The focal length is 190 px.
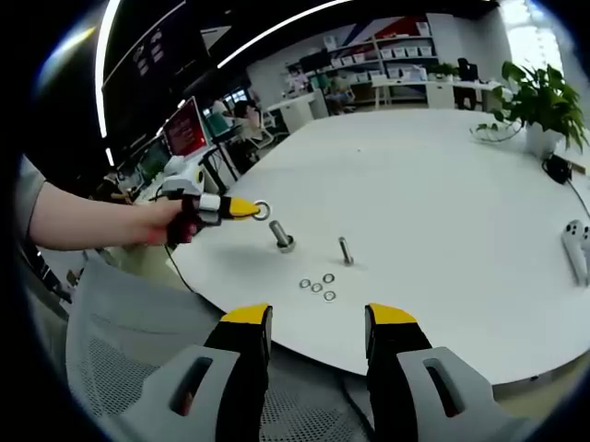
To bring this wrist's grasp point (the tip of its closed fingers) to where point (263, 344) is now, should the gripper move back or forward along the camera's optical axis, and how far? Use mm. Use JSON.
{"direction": "back", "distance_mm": 56}

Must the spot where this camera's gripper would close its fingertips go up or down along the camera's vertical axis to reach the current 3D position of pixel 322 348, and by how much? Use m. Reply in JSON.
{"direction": "down", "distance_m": 0.114}

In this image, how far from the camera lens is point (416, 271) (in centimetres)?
25.5

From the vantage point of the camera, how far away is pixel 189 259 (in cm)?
47.9

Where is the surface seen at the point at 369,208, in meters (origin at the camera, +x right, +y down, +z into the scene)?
(0.122, -0.025, 0.391)

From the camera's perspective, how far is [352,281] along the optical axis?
0.283 m

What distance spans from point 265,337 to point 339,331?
0.186 m

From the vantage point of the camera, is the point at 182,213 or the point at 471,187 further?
the point at 471,187

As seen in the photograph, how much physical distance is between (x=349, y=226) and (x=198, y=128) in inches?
28.00

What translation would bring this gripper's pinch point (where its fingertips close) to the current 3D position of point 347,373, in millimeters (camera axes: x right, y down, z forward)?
(34, 134, 56)

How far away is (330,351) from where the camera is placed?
0.212 m

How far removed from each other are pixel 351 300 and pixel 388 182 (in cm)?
29.8

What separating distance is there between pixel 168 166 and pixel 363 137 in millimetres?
672

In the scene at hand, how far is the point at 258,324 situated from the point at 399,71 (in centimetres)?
586.4

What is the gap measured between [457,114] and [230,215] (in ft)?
3.652

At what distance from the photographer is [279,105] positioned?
3.483m

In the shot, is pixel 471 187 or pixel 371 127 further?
pixel 371 127

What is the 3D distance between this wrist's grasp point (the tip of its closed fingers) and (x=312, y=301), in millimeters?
166

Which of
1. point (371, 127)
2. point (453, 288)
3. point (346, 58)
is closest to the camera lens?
point (453, 288)

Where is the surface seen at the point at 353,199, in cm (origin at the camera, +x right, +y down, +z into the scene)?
(9.7, -4.8, 43.2)

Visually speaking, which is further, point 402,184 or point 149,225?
point 402,184

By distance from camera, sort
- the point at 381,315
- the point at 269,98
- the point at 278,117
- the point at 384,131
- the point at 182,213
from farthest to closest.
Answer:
the point at 269,98 → the point at 278,117 → the point at 384,131 → the point at 182,213 → the point at 381,315

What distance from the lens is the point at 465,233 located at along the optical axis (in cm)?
26.0

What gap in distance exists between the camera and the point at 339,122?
977 millimetres

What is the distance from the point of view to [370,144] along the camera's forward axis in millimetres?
633

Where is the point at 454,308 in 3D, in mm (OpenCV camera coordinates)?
(193, 118, 187)

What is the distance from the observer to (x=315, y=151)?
0.736 metres
